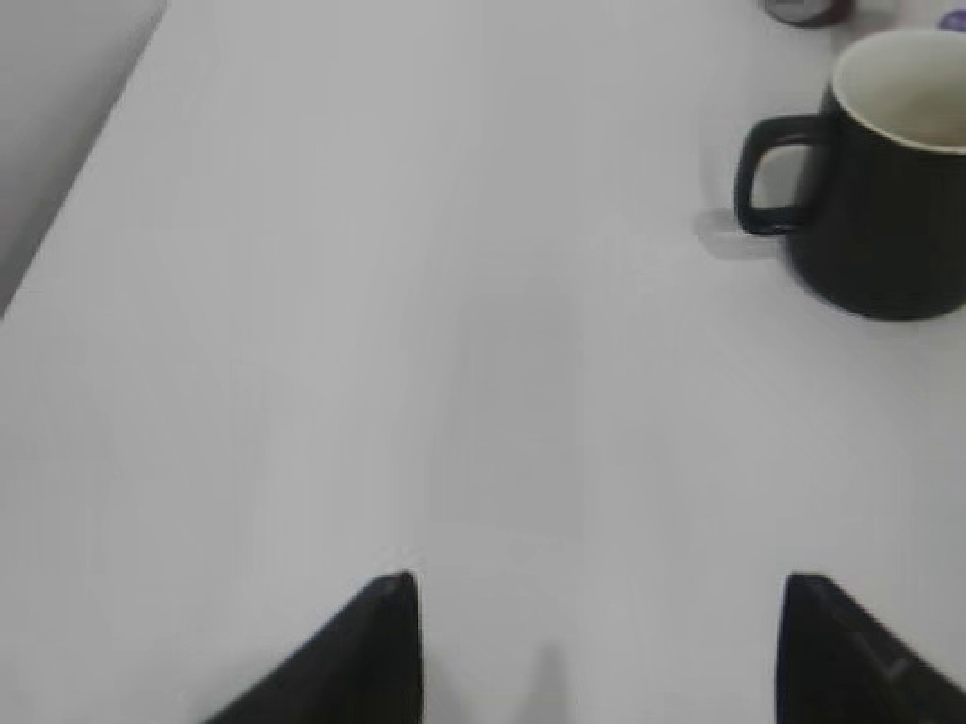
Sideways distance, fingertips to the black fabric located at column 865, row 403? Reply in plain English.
I can't find the black fabric in this picture.
